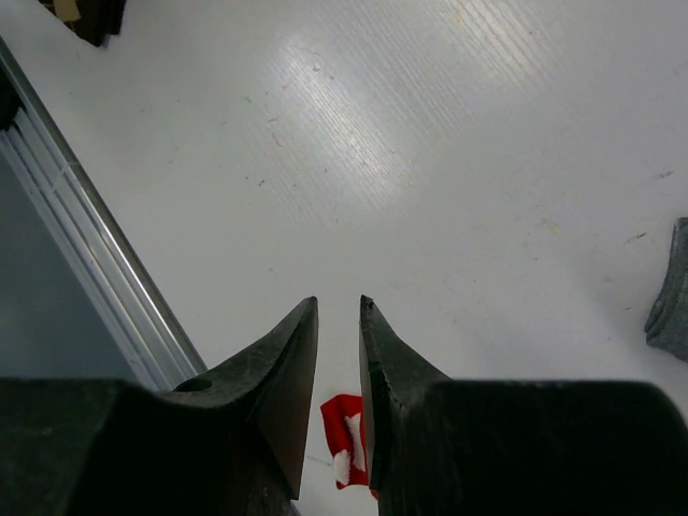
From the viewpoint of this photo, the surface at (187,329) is 431 mm away.
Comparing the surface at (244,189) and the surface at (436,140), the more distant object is the surface at (244,189).
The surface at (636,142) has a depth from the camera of 234 mm.
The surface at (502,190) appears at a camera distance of 271 mm.
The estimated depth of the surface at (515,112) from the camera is 259 mm.
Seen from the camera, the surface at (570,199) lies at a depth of 254 mm.
